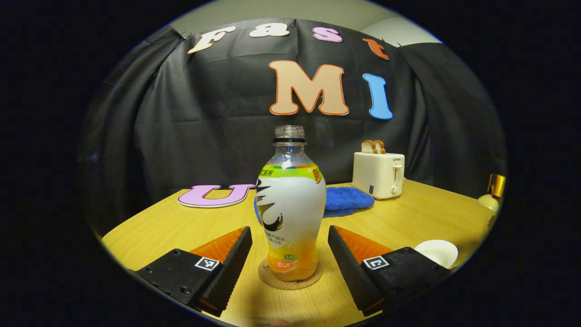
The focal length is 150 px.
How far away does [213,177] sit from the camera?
0.601m

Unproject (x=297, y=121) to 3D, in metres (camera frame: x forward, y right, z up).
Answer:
(0.611, 0.032, 0.219)

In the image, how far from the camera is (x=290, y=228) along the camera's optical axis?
0.105 meters

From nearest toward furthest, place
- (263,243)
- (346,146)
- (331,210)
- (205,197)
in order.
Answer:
(263,243), (331,210), (205,197), (346,146)

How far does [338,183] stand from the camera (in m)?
0.653

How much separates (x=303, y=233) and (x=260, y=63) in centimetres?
78.4

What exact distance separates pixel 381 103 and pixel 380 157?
48.9cm

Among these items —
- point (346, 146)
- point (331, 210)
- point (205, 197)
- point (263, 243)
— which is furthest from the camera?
point (346, 146)

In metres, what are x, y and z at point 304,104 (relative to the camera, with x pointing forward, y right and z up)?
(0.590, 0.065, 0.310)

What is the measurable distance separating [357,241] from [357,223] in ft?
0.748

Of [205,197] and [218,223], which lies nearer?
[218,223]

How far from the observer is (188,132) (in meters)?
0.535

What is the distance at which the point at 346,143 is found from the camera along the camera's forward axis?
2.074 feet

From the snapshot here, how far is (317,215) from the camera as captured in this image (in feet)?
0.370

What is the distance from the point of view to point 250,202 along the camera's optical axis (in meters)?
0.471

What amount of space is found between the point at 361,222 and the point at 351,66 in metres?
0.855

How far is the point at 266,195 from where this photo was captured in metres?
0.104

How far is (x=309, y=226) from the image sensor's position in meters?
0.110

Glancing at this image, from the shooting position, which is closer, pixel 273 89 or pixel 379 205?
pixel 379 205

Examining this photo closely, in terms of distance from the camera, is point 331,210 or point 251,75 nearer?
point 331,210

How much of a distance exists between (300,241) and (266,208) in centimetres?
4.8

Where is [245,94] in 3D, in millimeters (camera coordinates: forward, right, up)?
(562, -199, 367)

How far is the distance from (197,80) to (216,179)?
58.9cm
